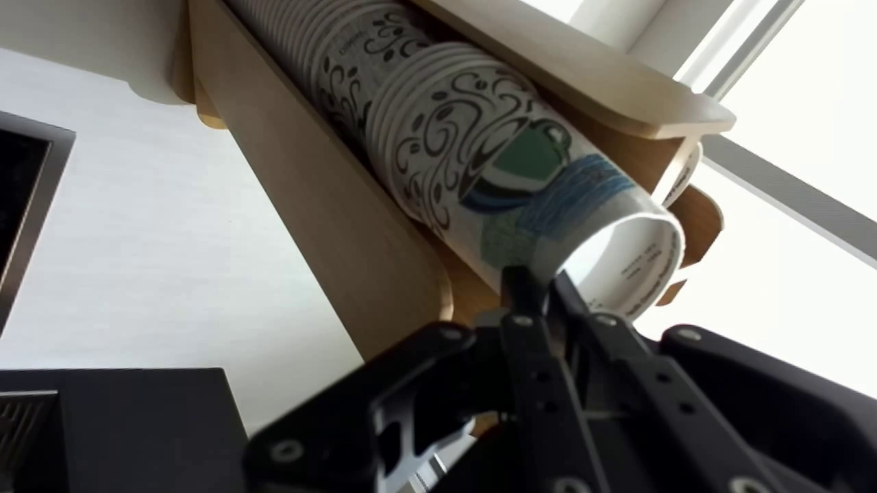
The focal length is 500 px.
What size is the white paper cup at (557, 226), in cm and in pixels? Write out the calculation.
Real size ≈ 12.8 cm
Edges: (415, 100), (647, 306)
Size in the image = sqrt((647 - 415)^2 + (306 - 100)^2) = 310 px
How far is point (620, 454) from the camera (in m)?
0.086
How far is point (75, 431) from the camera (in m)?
0.613
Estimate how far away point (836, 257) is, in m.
0.790
